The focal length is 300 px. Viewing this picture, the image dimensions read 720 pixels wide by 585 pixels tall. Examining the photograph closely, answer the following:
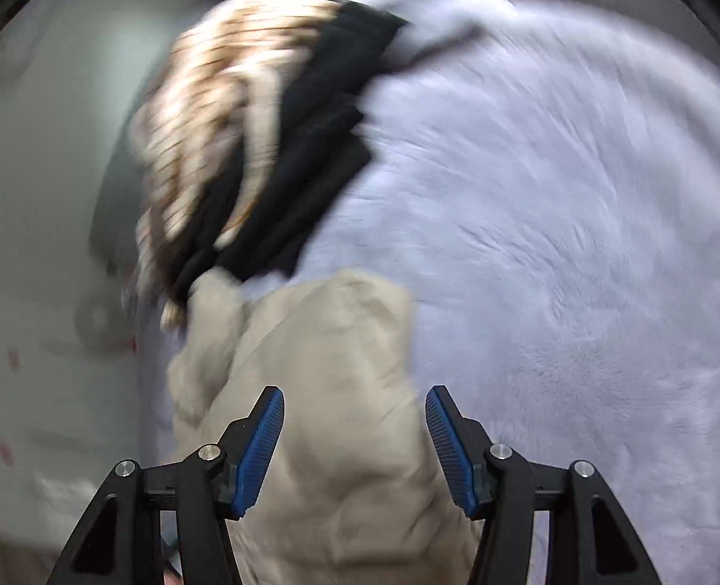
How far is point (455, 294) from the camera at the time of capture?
6.11 inches

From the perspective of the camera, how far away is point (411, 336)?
16.7 cm

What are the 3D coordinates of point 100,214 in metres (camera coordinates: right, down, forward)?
(-1.390, -0.461, 1.164)

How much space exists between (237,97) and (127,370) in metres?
2.41

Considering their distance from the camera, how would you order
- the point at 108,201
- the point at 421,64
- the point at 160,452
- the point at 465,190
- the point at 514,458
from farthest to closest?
the point at 108,201 > the point at 160,452 > the point at 421,64 > the point at 465,190 > the point at 514,458

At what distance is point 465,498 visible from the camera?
0.06m

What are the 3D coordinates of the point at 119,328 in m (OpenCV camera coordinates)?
(-1.768, 0.225, 1.728)

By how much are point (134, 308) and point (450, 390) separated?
165.4 centimetres

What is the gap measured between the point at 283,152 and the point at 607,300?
250mm

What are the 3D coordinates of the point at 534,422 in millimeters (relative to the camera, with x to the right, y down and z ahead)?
(77, 55, 108)

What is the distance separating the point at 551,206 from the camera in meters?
0.12

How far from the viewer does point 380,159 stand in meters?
0.22

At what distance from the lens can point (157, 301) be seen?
3.320ft

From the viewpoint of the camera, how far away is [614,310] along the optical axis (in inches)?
3.65

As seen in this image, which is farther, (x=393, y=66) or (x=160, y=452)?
(x=160, y=452)

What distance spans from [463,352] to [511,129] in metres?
0.13

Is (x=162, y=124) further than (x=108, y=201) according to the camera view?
No

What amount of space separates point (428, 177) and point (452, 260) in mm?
61

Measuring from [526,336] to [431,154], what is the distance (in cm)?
13.1

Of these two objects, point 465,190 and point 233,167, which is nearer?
point 465,190

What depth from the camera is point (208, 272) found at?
0.30m

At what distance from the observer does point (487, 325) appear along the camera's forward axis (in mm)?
138

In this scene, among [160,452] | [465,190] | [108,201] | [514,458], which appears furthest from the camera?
[108,201]
